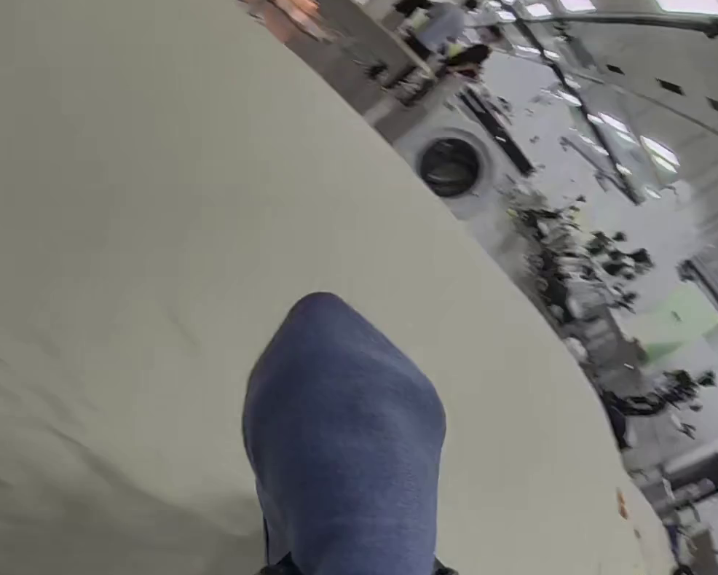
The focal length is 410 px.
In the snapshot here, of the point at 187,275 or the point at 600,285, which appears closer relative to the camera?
the point at 187,275

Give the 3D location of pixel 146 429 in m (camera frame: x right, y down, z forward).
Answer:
(-0.126, 0.078, 0.211)

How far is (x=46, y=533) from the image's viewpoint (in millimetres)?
136

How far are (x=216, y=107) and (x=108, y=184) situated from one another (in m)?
0.251

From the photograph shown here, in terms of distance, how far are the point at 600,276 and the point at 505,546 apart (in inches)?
211.36

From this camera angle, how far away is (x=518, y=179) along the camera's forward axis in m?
2.126

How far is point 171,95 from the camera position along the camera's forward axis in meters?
0.432

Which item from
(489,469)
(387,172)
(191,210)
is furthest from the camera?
(387,172)

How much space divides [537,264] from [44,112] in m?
6.593

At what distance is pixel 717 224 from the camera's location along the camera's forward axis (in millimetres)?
5695

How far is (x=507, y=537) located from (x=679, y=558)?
3497mm

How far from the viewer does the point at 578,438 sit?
90.4 cm

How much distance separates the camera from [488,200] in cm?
222.3

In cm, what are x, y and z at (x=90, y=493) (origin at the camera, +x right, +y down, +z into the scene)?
(-14.1, 9.9, 16.5)

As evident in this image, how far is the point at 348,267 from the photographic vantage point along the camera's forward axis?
1.644 ft

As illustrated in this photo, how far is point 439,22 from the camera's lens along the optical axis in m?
4.290

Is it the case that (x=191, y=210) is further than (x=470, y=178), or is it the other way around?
(x=470, y=178)

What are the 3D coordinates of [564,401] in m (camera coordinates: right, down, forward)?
(0.547, 0.284, 0.974)

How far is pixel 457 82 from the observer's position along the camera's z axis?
1.943 m

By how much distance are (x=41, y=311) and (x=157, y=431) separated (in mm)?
103

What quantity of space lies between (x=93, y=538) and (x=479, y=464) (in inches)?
17.57

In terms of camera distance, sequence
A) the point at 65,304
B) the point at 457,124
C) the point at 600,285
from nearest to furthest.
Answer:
the point at 65,304 → the point at 457,124 → the point at 600,285

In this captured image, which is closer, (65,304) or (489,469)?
(65,304)
